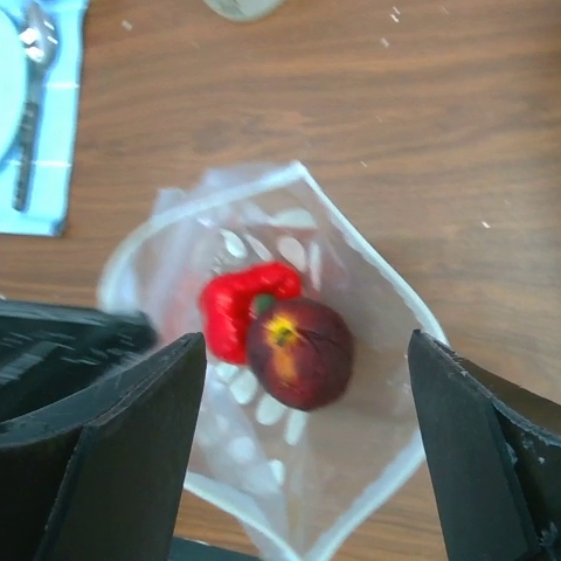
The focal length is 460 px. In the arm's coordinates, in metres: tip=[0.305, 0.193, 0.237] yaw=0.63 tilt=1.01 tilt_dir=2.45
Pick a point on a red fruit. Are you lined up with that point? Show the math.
Red fruit: pixel (312, 373)
Going straight down, the gripper lands at: (413, 333)
Error right in the image ≈ -0.042 m
Error up in the image ≈ -0.022 m
Image right, in the arm's axes = (cos(yaw), sin(yaw)) = (cos(0.63), sin(0.63)) = (0.808, 0.589)
Image up, in the arm's axes = (-sin(yaw), cos(yaw)) = (-0.589, 0.808)
Move = error right × image right + error up × image up = -0.042 × (0.808, 0.589) + (-0.022) × (-0.589, 0.808) = (-0.021, -0.043) m
Target = tip + move = (0.305, 0.193) + (-0.021, -0.043) = (0.284, 0.150) m
Length of the move = √((-0.021)² + (-0.043)²) = 0.048 m
Lined up (within 0.02 m)? 0.048 ≥ 0.02, so no
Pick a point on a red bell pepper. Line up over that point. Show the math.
Red bell pepper: pixel (228, 295)
Going straight down, the gripper lands at: (413, 333)
Error right in the image ≈ -0.114 m
Error up in the image ≈ 0.026 m
Image right, in the arm's axes = (cos(yaw), sin(yaw)) = (cos(0.63), sin(0.63)) = (0.808, 0.589)
Image up, in the arm's axes = (-sin(yaw), cos(yaw)) = (-0.589, 0.808)
Move = error right × image right + error up × image up = -0.114 × (0.808, 0.589) + 0.026 × (-0.589, 0.808) = (-0.107, -0.046) m
Target = tip + move = (0.305, 0.193) + (-0.107, -0.046) = (0.198, 0.147) m
Length of the move = √((-0.107)² + (-0.046)²) = 0.116 m
Lined up before the move (within 0.02 m)? 0.116 ≥ 0.02, so no
